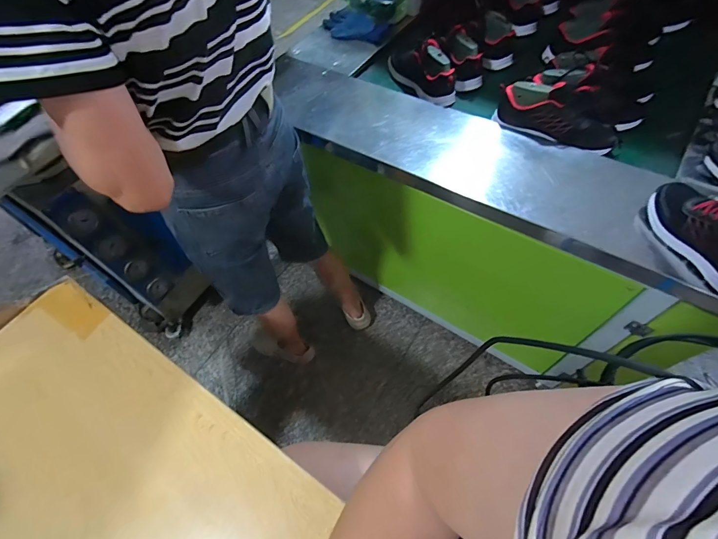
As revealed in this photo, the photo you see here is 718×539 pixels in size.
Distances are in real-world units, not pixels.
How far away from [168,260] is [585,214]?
3.816 feet

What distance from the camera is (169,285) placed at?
128.5 cm

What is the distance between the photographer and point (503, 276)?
3.333 ft

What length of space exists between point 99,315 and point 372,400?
898 millimetres

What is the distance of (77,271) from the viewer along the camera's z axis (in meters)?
1.64

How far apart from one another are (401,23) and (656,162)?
82.9 cm

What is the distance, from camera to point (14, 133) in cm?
50.6

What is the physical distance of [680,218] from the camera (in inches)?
25.51

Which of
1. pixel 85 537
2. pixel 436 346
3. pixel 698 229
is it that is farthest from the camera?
pixel 436 346

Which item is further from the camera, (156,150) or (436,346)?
(436,346)

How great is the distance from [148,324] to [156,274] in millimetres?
353

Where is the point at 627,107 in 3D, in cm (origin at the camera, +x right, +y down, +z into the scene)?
(62.2, -37.4, 87.6)

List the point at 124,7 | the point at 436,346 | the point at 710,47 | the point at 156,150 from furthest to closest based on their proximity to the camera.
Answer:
the point at 436,346 → the point at 710,47 → the point at 156,150 → the point at 124,7

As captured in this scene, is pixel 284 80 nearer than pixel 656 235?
No

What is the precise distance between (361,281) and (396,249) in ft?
1.02

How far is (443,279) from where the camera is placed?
3.858ft

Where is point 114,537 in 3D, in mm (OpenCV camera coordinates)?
(-313, 342, 460)

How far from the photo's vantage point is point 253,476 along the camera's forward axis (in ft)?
1.56

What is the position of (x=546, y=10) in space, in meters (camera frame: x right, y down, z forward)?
(0.592, -0.822, 1.199)

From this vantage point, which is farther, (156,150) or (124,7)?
(156,150)

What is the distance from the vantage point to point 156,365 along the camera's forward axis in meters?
0.57

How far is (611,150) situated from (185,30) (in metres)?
0.84

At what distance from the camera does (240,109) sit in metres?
0.54
